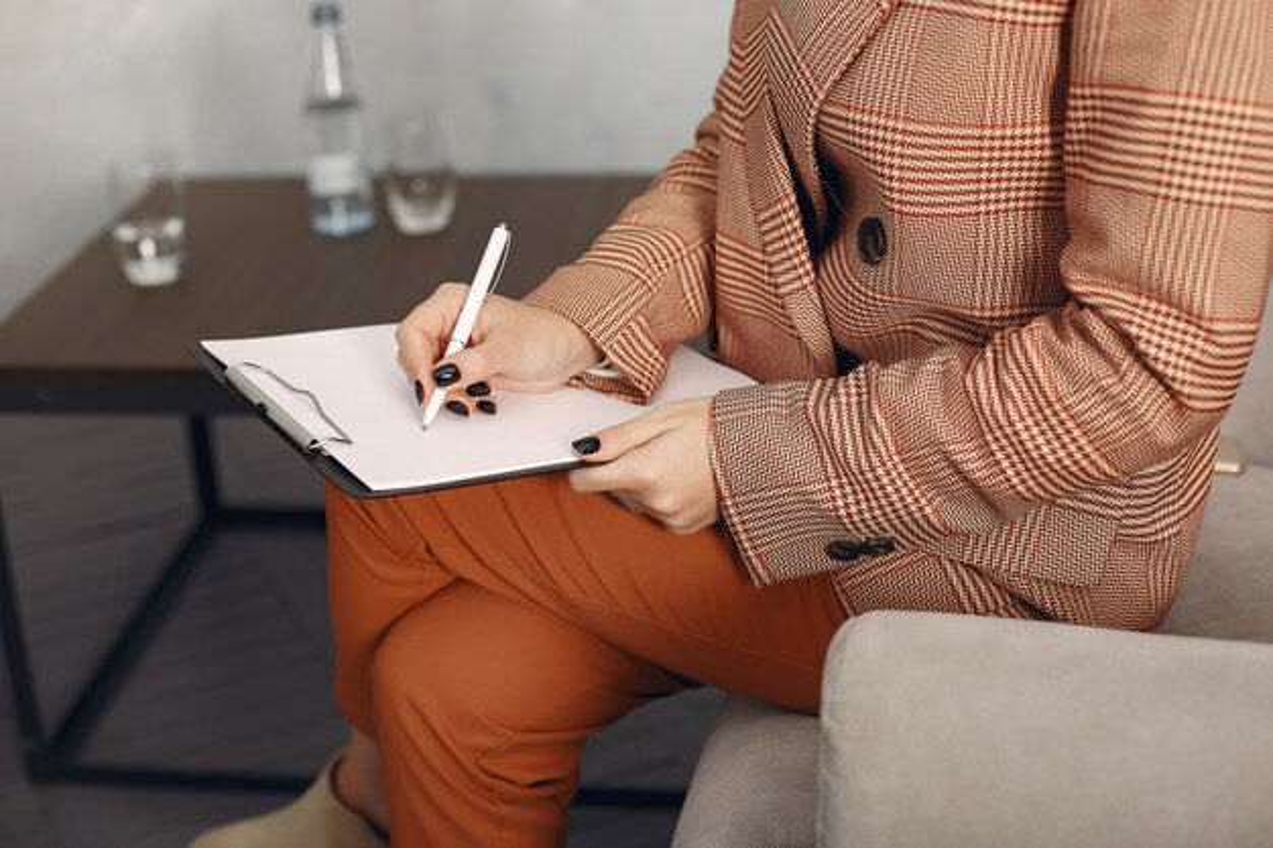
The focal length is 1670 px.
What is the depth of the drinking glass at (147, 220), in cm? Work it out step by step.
Endpoints: (147, 154), (149, 288)
Physical size ≈ 16.0 cm
Size in pixels = √((149 - 147)² + (288 - 154)²) = 134 px
Distance = focal length × physical size / size in pixels = 1670 × 16.0 / 134 = 199.4 cm
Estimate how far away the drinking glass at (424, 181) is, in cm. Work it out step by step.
Endpoints: (410, 112), (428, 234)
Physical size ≈ 15.2 cm
Size in pixels = √((428 - 410)² + (234 - 112)²) = 123 px
Distance = focal length × physical size / size in pixels = 1670 × 15.2 / 123 = 206.4 cm
